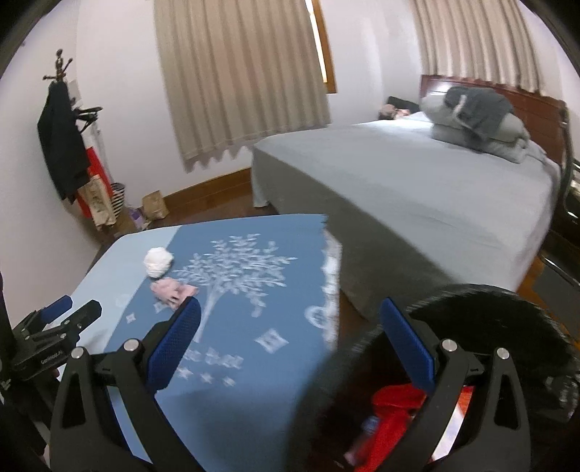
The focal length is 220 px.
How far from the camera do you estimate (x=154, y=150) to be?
65.94 inches

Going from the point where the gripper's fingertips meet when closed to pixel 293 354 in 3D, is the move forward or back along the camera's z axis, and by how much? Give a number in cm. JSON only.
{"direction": "forward", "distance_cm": 7.8}

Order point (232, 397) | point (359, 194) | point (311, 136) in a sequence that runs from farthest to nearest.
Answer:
1. point (311, 136)
2. point (359, 194)
3. point (232, 397)

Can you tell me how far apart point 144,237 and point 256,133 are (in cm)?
175.2

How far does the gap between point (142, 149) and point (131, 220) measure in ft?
2.201

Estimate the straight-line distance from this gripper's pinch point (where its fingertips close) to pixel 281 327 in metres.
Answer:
0.127

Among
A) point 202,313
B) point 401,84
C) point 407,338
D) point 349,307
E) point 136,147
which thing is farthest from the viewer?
point 401,84

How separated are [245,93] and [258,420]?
2174mm

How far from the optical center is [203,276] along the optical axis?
0.331 meters

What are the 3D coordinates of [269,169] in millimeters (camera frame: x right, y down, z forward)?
(-135, -431, 1341)

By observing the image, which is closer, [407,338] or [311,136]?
[407,338]

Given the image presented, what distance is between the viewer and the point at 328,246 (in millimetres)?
357

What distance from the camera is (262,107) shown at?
1801 mm

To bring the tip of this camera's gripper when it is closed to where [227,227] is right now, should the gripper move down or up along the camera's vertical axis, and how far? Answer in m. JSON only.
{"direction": "up", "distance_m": 0.059}

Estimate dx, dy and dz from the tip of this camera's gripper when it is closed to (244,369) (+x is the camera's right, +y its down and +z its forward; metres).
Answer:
(-0.049, 0.099, 0.069)

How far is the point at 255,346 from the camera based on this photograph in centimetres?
22.1

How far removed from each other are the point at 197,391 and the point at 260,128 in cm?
212.6

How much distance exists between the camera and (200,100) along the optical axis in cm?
157.1

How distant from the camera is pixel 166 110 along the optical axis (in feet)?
5.057

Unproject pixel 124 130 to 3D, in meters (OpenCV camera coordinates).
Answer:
(-1.544, -0.997, 1.442)

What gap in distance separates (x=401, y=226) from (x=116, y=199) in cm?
178.4

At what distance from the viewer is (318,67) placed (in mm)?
1748

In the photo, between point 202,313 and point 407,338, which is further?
point 202,313

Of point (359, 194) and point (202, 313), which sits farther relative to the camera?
point (359, 194)

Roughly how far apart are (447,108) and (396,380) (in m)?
1.453

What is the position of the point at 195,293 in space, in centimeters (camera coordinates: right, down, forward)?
(-14.1, 8.0, 30.0)

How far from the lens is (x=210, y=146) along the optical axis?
5.972 feet
